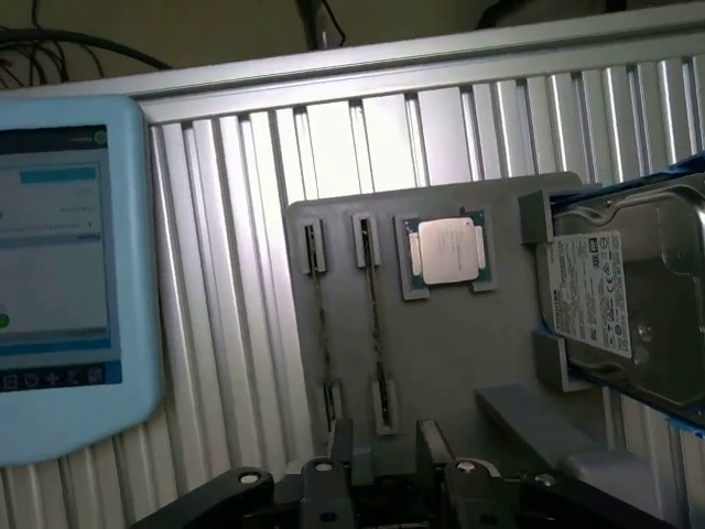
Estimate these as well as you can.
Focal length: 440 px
Checking: how far is the gray tray at x=474, y=353 from my camera right now in centimeters? 30.3
What distance separates point x=432, y=160 from the camera in centimeters? 30.9
How far is point x=98, y=511 located from the gray tray at x=474, y=353 in centimeters? 29.2
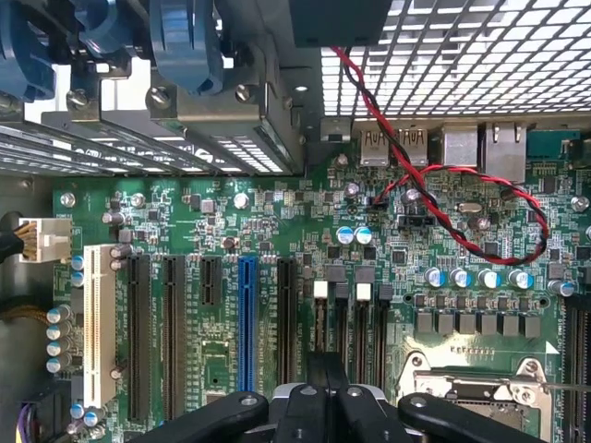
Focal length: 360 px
Checking: how far is point x=112, y=75 from my camera right now in centimeters? 8.8
What distance separates the motherboard at x=278, y=231 from the camera in centimeters? 19.6
How far is the motherboard at x=278, y=231 located from point x=112, y=75 in centimeters? 12.0
